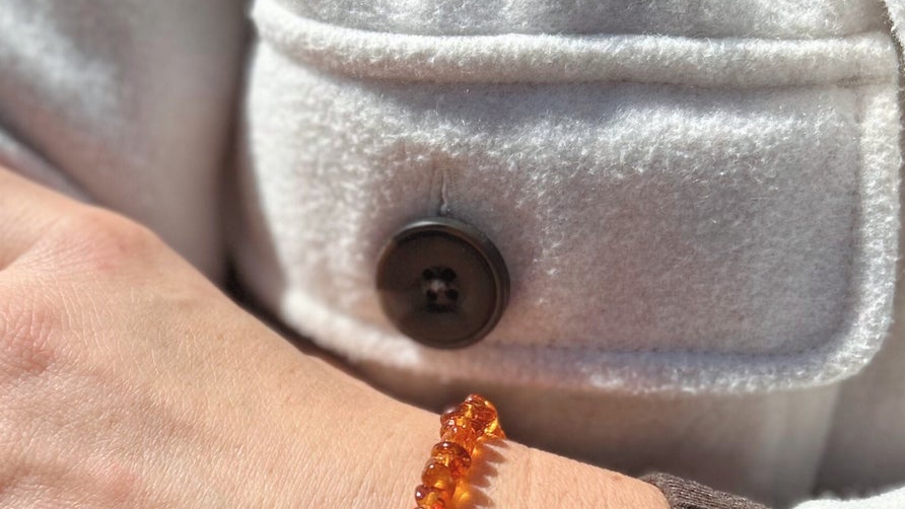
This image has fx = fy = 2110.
### So how far away from us is the jacket flap pocket at (x=580, y=200) in this picture?
0.321 meters

